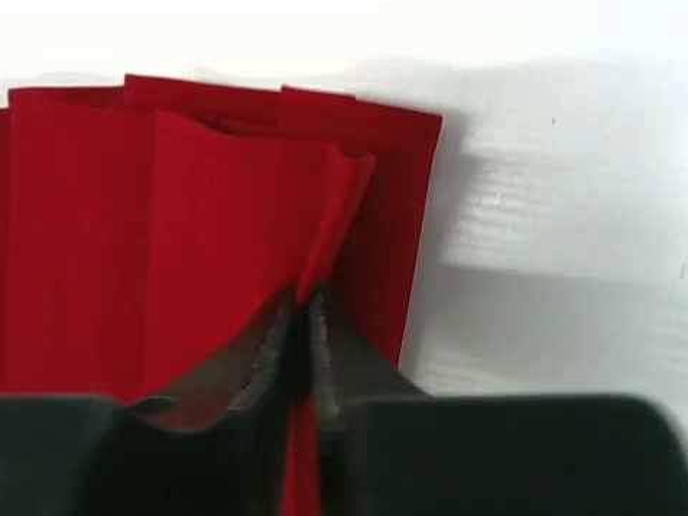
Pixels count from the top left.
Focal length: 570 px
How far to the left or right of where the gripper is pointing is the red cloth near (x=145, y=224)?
left by 2.3 inches
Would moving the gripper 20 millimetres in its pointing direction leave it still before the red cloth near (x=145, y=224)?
yes
